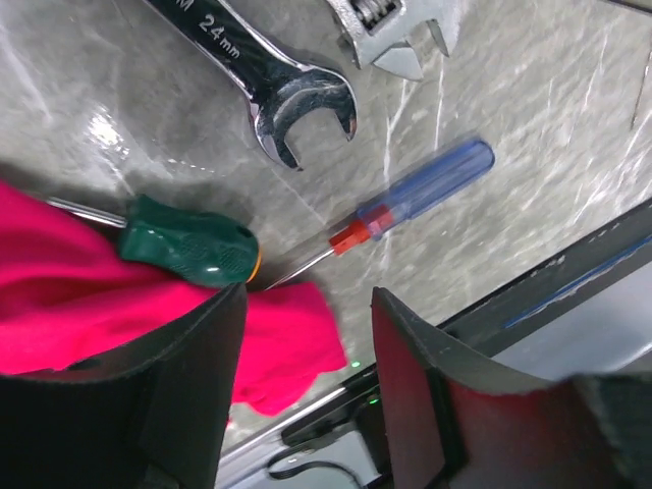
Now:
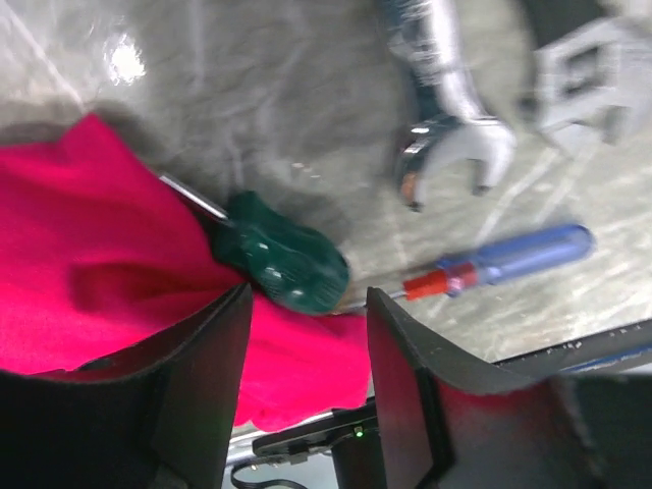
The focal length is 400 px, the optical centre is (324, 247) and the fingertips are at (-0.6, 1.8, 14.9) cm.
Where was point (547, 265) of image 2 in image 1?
[459, 186]
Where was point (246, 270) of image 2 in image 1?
[152, 261]
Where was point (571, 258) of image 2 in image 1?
[480, 173]
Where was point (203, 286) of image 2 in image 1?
[118, 285]
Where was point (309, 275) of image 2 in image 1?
[210, 251]
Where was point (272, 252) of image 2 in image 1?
[167, 238]
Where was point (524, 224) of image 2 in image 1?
[423, 154]
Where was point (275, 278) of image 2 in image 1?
[179, 261]
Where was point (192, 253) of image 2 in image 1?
[97, 258]
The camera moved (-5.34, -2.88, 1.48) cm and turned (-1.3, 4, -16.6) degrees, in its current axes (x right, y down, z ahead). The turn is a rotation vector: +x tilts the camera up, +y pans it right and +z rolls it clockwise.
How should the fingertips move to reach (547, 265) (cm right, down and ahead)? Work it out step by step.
In image 1: (459, 186)
Lens distortion: small
Corrected for the turn = (459, 186) rotated by (1.3, -4, 16.6) degrees = (442, 215)
Disparity in x = 442 - 547 = -105 px
Pixels from centre = 442 - 324 = 118 px
Depth = (focal length * move right - pixels from centre * move ahead) / disparity = (400 * (-5.34) - 118 * 1.48) / (-105) = (-2136 - 174.64) / (-105) = -2310.64 / (-105) = 22.0 cm
Right of the camera: about 12.4 cm
Down from the camera: about 1.0 cm
From the fingertips = (right, down, depth) - fingertips = (12.4, 1.0, 22.0) - (-0.6, 1.8, 14.9) = (13.0, -0.8, 7.1) cm
Between the fingers? no
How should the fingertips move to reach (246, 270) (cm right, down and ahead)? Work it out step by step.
In image 1: (152, 261)
Lens distortion: small
Corrected for the turn = (152, 261) rotated by (1.3, -4, 16.6) degrees = (123, 197)
Disparity in x = 123 - 246 = -123 px
Pixels from centre = 123 - 324 = -201 px
Depth = (focal length * move right - pixels from centre * move ahead) / disparity = (400 * (-5.34) - (-201) * 1.48) / (-123) = (-2136 - (-297.48)) / (-123) = -1838.52 / (-123) = 14.9 cm
Right of the camera = (x - centre x) * depth / focal length = (246 - 324) * 14.9 / 400 = -2.9 cm
Down from the camera = (y - centre y) * depth / focal length = (270 - 247) * 14.9 / 400 = 0.9 cm
From the fingertips = (right, down, depth) - fingertips = (-2.9, 0.9, 14.9) - (-0.6, 1.8, 14.9) = (-2.3, -0.9, 0.0) cm
Between the fingers? maybe
